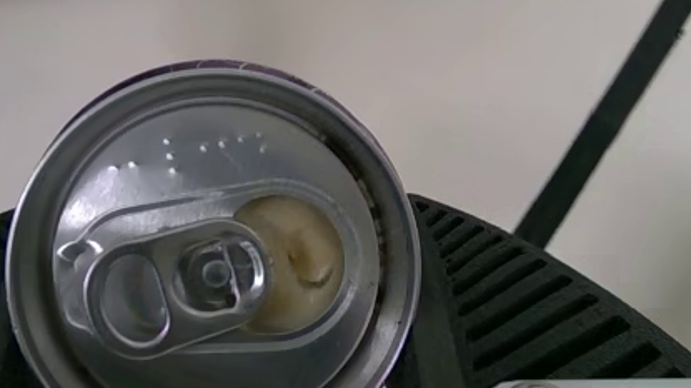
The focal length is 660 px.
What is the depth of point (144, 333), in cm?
8.5
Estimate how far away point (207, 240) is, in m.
0.09
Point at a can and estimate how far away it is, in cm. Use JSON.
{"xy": [215, 253], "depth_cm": 8.6}
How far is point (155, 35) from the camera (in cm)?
33.6
